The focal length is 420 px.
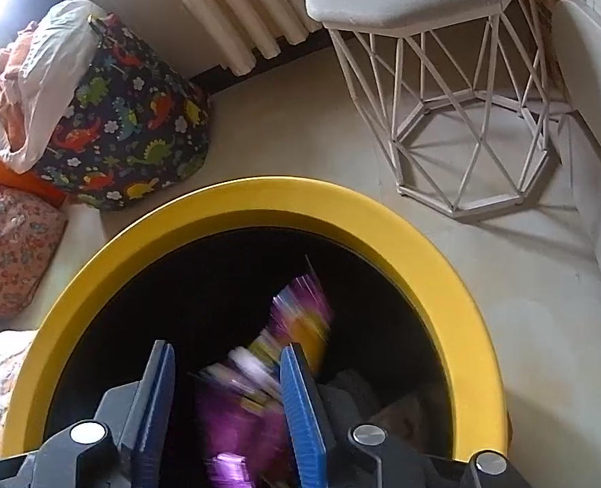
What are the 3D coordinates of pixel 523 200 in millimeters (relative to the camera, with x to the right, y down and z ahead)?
(420, -80, 693)

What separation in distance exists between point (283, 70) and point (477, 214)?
0.796 metres

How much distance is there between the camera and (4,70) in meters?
0.820

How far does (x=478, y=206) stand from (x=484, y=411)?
0.670m

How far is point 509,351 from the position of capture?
22.88 inches

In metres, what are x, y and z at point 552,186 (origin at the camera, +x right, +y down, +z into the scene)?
(0.482, -0.107, 0.676)

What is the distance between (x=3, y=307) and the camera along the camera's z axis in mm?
1181

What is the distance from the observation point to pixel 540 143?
695 millimetres

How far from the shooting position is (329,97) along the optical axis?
1.078 m

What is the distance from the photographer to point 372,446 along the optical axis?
0.076 meters

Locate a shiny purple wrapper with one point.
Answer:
[239,417]

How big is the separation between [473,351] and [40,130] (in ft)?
3.456

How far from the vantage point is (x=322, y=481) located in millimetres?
71

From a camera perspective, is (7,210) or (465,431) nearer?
(465,431)

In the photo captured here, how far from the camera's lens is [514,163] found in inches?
29.14

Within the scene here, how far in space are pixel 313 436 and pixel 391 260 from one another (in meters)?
0.098

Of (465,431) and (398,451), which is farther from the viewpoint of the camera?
(465,431)

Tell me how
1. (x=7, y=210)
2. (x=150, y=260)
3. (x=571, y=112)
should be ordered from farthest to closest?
(x=7, y=210) → (x=571, y=112) → (x=150, y=260)
